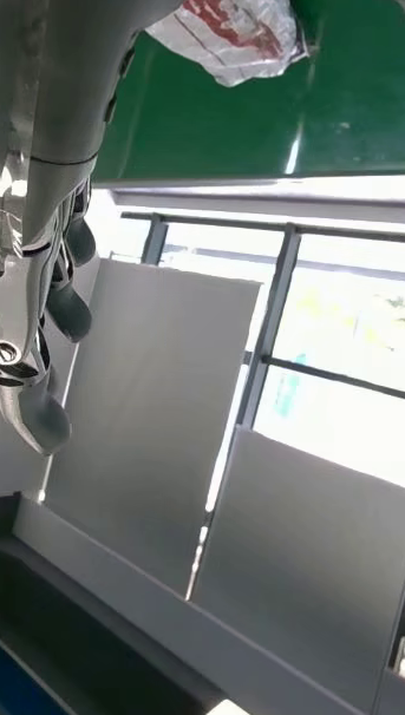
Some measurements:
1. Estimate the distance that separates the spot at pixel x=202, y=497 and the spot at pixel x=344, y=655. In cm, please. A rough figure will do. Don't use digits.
One hundred ten centimetres.
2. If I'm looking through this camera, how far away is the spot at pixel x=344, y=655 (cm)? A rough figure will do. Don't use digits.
Two hundred seventy centimetres.
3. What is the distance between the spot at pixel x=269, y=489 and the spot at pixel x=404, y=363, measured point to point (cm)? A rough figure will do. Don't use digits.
One hundred four centimetres.
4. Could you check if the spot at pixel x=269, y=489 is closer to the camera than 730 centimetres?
Yes.
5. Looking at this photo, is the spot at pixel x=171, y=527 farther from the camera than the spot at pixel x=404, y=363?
Yes.
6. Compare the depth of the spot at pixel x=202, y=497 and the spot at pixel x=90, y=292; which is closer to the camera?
The spot at pixel x=202, y=497.
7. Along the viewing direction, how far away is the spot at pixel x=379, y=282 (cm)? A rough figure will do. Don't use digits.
Two hundred ninety-seven centimetres.
